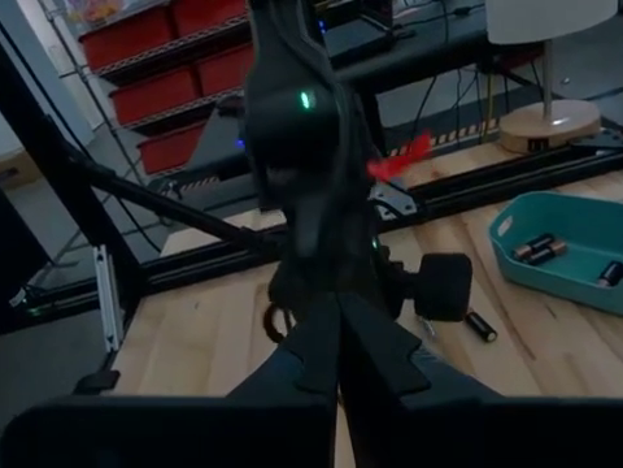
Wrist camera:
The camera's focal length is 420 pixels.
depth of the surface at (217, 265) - 638 mm
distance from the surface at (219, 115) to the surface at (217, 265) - 674 mm
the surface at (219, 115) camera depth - 1180 mm
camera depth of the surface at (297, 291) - 255 mm
